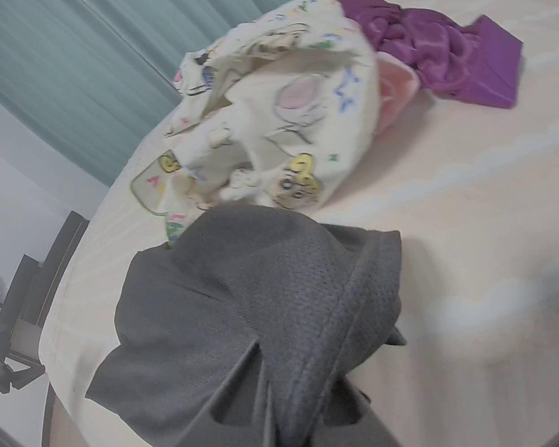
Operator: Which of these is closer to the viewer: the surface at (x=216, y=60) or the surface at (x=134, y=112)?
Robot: the surface at (x=216, y=60)
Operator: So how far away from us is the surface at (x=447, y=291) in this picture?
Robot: approx. 95 millimeters
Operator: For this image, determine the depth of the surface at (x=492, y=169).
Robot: approx. 105 millimeters
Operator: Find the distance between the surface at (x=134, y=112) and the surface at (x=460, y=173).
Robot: approx. 2133 millimeters
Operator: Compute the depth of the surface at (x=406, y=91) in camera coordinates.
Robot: approx. 142 millimeters
